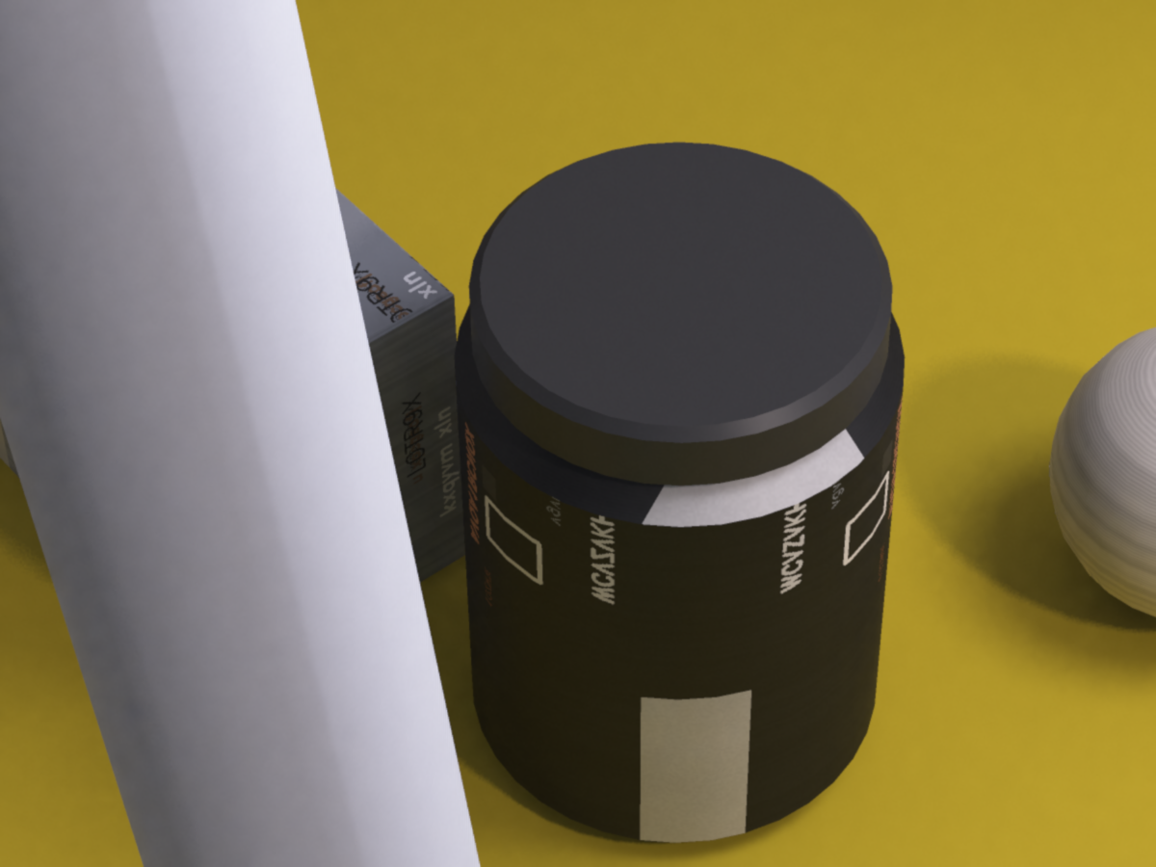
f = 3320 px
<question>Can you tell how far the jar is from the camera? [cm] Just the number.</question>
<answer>57.5</answer>
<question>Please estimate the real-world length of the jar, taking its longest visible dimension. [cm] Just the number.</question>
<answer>13.6</answer>
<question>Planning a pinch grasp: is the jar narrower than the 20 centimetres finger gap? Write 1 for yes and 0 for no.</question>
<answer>1</answer>
